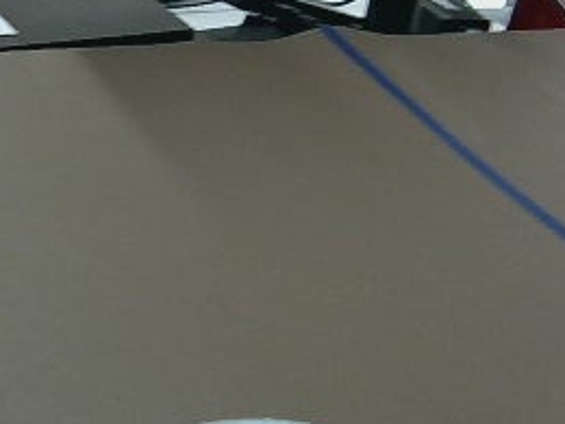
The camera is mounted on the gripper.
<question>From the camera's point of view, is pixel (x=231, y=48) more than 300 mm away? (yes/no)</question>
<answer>yes</answer>
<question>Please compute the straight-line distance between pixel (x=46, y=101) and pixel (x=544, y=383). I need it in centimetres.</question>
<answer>26.1</answer>
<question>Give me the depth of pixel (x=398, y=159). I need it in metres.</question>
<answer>0.510</answer>
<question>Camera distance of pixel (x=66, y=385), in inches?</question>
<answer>12.8</answer>
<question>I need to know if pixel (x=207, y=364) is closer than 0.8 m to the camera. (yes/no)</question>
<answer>yes</answer>
